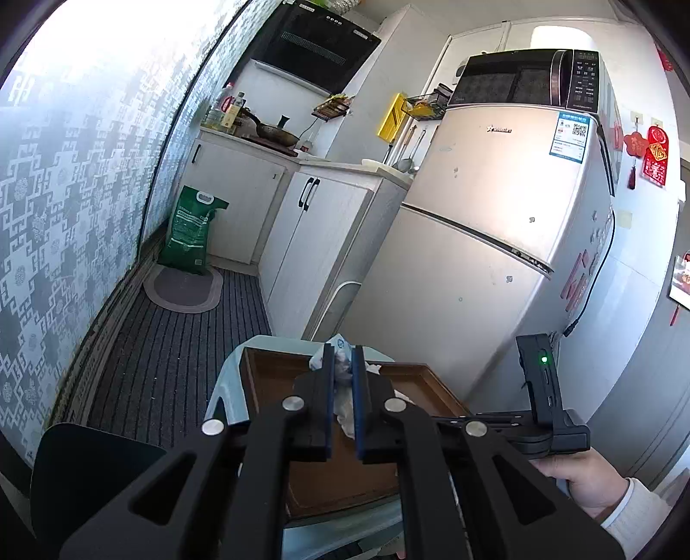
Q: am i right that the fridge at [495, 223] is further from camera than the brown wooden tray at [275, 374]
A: yes
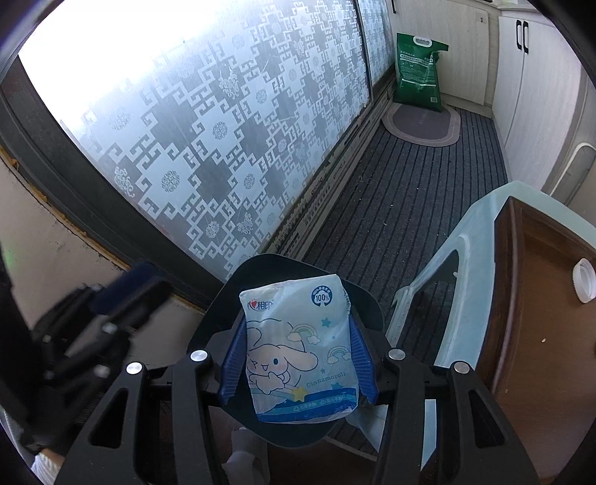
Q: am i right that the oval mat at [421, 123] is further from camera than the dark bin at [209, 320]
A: yes
